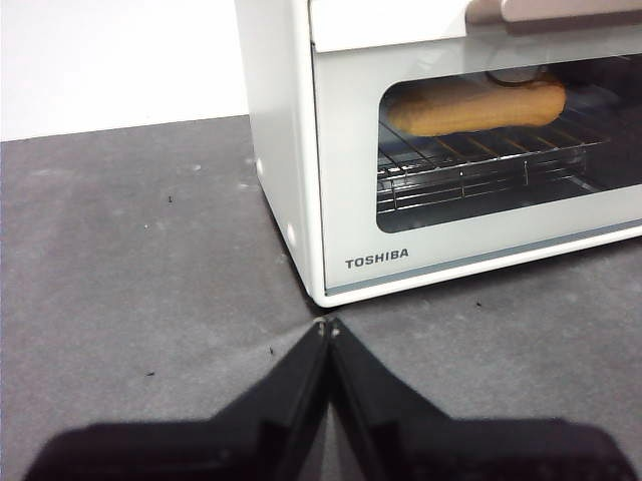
Query: Tell me the distance between the camera and the cream-white boxy Toshiba toaster oven at 292,150.
Result: 23.9 centimeters
Query: depth of the flat dark grey matte table at 131,282
Result: 35.1 centimeters
Query: What's the camera depth reading for the spot at pixel 206,249?
Result: 38.7 centimeters
Query: Estimate how far from the lens the spot at pixel 258,323 is.
Result: 30.6 centimeters
Query: Depth of the spot at pixel 265,45 minus depth of the spot at pixel 553,26?
Result: 5.3 centimeters
Query: What is the depth value of the spot at pixel 11,222?
Result: 43.8 centimeters
Query: what is distance of the spot at pixel 614,283 to the camera
Result: 32.6 centimeters
Query: I want to know how far the spot at pixel 566,18 is from the camera.
Result: 20.0 centimeters
